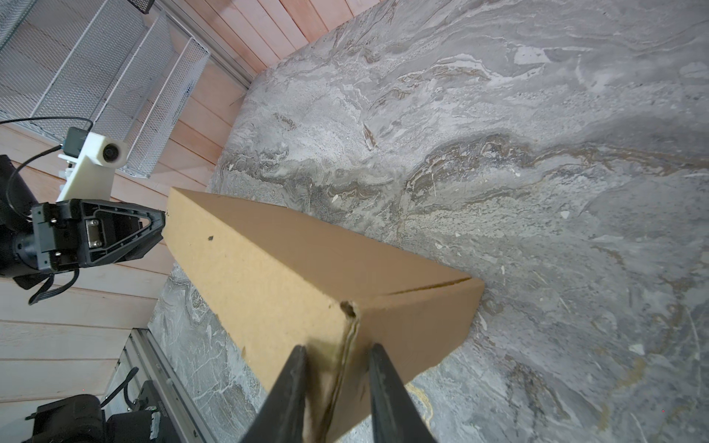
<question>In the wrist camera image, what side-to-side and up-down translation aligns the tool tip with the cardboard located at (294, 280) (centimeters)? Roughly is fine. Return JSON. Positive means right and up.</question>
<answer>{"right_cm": -2, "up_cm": 2}</answer>
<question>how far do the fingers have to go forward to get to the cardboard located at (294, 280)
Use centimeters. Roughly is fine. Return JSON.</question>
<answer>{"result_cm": 2}</answer>
